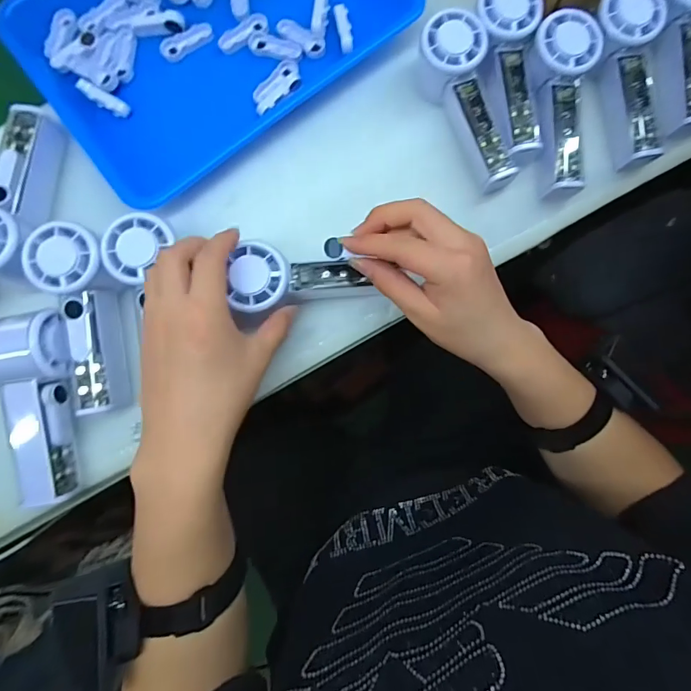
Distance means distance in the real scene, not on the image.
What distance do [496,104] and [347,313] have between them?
238 millimetres

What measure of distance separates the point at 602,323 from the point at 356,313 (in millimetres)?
407

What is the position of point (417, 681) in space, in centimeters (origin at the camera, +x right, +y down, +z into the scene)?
(4.2, 18.1, 24.1)

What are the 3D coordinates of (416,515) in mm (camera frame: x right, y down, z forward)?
(71, 159, 408)

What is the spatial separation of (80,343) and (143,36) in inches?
11.91

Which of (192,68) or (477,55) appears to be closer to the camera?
(477,55)

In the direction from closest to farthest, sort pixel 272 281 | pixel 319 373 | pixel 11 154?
pixel 272 281, pixel 11 154, pixel 319 373

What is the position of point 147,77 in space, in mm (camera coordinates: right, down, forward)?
(-188, -261, 408)

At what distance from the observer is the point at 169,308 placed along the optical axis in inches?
11.64

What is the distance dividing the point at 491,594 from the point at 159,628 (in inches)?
8.45

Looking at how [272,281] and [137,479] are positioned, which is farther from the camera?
[272,281]

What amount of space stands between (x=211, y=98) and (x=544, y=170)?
0.33 metres

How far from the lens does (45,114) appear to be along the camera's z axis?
388mm

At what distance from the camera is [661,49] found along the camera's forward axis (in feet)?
1.18

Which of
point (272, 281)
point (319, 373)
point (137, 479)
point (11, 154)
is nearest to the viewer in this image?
point (137, 479)

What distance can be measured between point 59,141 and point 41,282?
0.477 ft

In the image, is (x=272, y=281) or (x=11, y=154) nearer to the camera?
(x=272, y=281)

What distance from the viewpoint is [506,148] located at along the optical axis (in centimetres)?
35.2

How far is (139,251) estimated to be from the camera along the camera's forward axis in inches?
13.50

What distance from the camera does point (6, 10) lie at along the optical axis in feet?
1.31

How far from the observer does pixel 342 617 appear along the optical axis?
0.32m

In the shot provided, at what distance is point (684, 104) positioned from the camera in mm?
345

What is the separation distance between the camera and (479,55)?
337 millimetres
